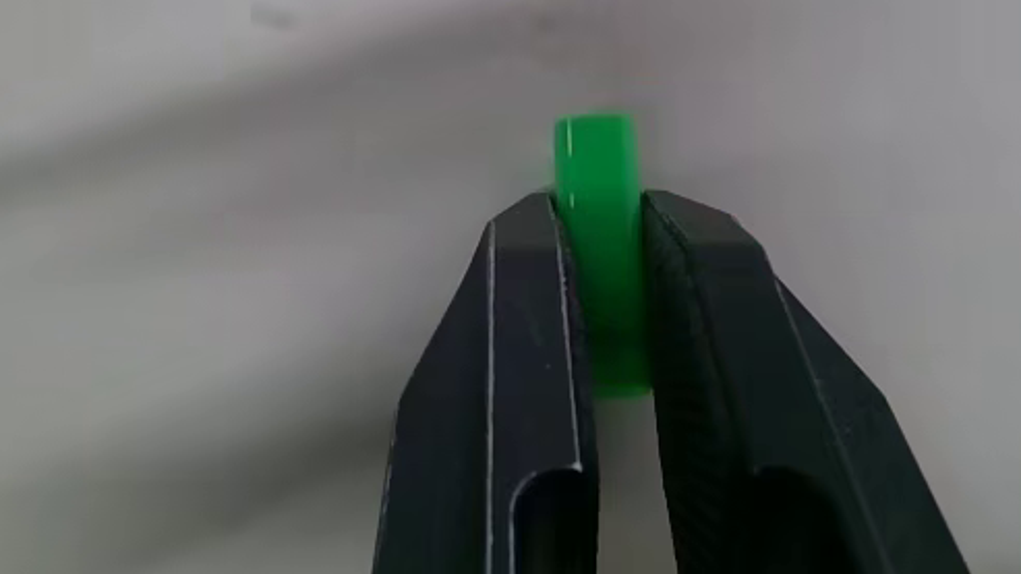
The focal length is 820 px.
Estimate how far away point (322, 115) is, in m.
0.113
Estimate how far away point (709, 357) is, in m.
0.066
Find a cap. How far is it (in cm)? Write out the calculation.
Position in the image: (597, 181)
Endpoints: (595, 115), (607, 396)
Apparent size = sqrt((607 - 595)**2 + (396 - 115)**2) = 281 px
Physical size ~ 3.2 cm
Depth = focal length * physical size / apparent size = 820 * 3.2 / 281 = 9.3 cm
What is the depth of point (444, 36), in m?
0.120
